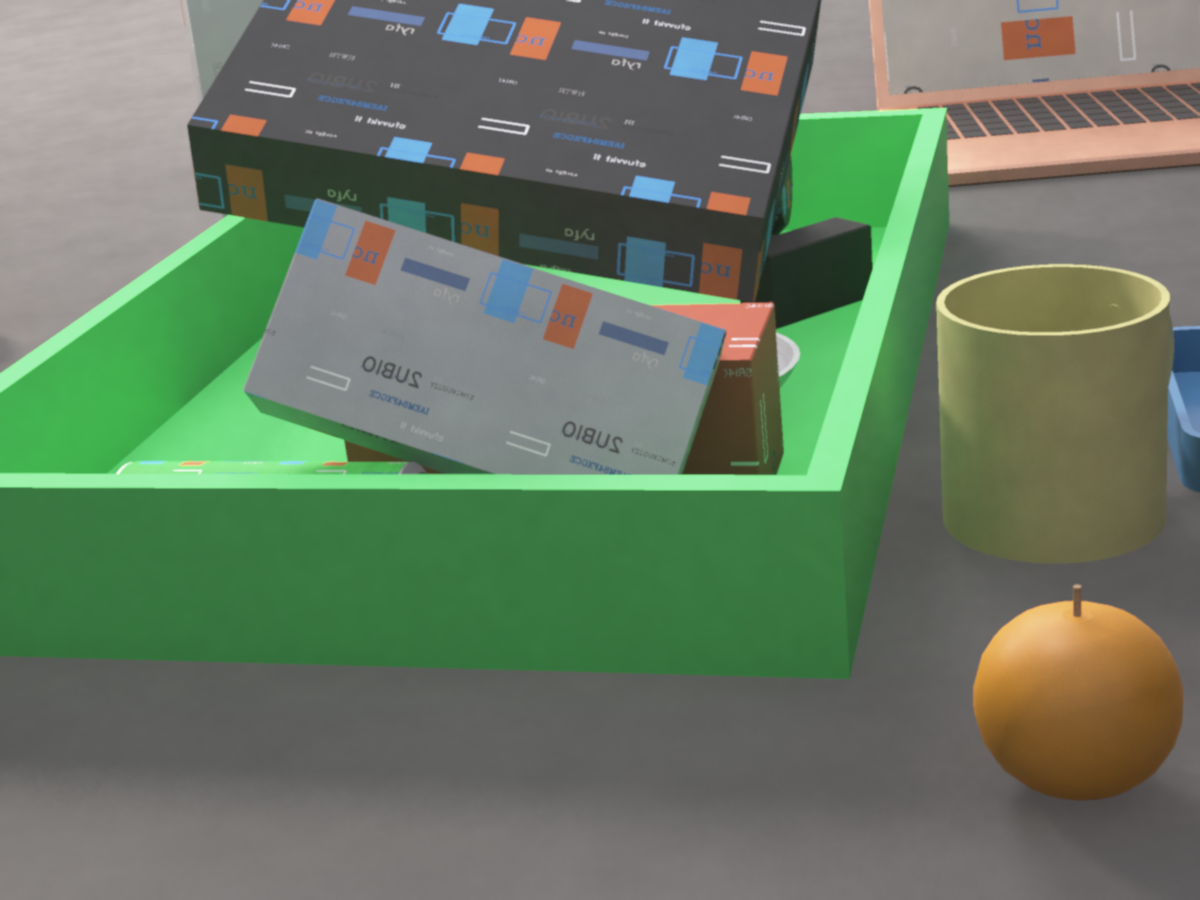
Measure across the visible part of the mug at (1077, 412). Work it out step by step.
Physical span ≈ 8.9 cm
Edge pixels: (940, 417), (1167, 410)
Span in the image = √((1167 - 940)² + (417 - 410)²) = 227 px
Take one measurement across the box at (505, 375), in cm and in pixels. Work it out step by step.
Physical span ≈ 17.7 cm
Edge pixels: (276, 302), (694, 436)
Span in the image = √((694 - 276)² + (436 - 302)²) = 439 px
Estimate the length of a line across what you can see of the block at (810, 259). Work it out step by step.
Physical span ≈ 4.9 cm
Edge pixels: (801, 228), (826, 312)
Span in the image = √((826 - 801)² + (312 - 228)²) = 88 px
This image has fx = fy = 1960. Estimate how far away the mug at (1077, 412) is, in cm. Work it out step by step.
Depth = focal length · physical span / span in the image = 1960 · 8.9 / 227 = 76.8 cm
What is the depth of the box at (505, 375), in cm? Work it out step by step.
Depth = focal length · physical span / span in the image = 1960 · 17.7 / 439 = 79.0 cm
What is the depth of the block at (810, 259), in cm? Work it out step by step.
Depth = focal length · physical span / span in the image = 1960 · 4.9 / 88 = 109.1 cm
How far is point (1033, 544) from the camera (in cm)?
78.5
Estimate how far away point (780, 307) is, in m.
1.076
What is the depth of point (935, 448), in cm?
90.9
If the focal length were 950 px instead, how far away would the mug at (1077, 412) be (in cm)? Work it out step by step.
Depth = focal length · physical span / span in the image = 950 · 8.9 / 227 = 37.2 cm
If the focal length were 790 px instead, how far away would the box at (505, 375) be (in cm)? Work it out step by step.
Depth = focal length · physical span / span in the image = 790 · 17.7 / 439 = 31.9 cm
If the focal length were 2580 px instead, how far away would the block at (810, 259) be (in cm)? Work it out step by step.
Depth = focal length · physical span / span in the image = 2580 · 4.9 / 88 = 143.7 cm
